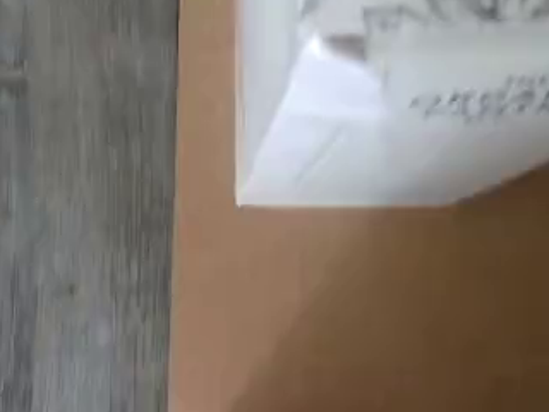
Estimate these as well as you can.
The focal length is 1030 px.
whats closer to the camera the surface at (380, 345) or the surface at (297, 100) The surface at (297, 100)
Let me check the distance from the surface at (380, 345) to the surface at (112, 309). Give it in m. Approximately 0.113 m
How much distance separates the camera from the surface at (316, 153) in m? Approximately 0.213 m
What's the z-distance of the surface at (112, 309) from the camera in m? Approximately 0.377 m
